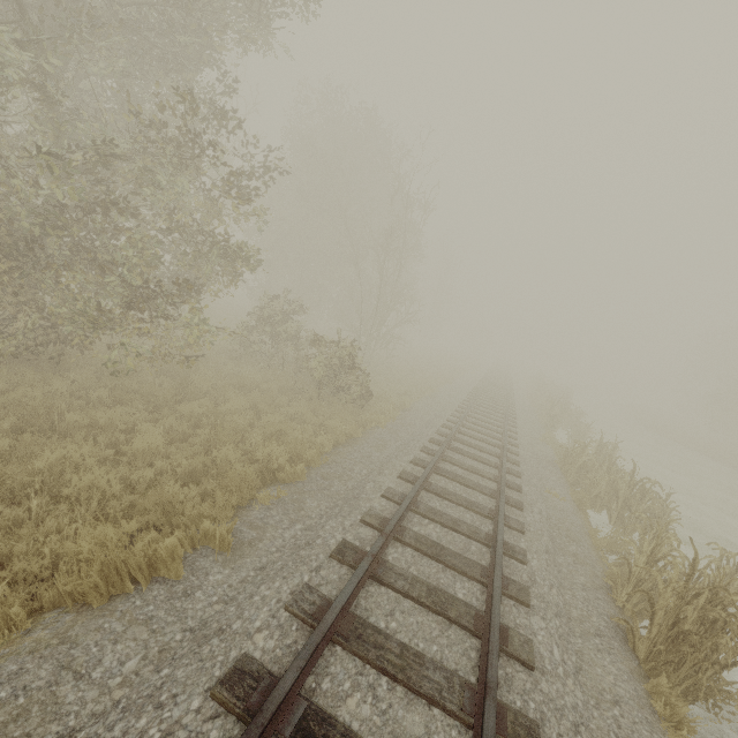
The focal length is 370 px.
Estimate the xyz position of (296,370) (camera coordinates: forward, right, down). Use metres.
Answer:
(14.70, -2.87, 0.07)

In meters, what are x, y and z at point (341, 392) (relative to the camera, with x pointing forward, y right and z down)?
(13.61, -1.00, 0.87)

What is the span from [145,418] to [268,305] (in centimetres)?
733

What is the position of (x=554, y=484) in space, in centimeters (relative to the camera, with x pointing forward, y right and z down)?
(1017, 510, 319)

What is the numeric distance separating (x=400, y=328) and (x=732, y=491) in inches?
953

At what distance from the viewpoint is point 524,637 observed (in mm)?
4211

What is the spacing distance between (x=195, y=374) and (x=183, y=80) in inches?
322

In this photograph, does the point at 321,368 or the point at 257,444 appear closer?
the point at 257,444

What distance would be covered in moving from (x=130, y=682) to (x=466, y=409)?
514 inches

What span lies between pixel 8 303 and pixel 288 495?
289 inches

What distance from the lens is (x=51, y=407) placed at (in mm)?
7102

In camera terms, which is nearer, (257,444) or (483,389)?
(257,444)

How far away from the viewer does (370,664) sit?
11.2 ft

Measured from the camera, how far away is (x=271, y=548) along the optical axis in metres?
4.74

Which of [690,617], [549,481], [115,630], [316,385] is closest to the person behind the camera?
[115,630]

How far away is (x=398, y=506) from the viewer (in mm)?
6348

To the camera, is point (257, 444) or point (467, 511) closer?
point (467, 511)

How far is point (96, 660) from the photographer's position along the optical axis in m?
2.97

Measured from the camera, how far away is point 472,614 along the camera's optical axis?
433 centimetres

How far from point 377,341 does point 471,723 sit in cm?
1529

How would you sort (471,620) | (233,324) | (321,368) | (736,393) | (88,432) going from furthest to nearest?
1. (736,393)
2. (233,324)
3. (321,368)
4. (88,432)
5. (471,620)

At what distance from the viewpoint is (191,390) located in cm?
962

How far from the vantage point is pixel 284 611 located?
3715 millimetres
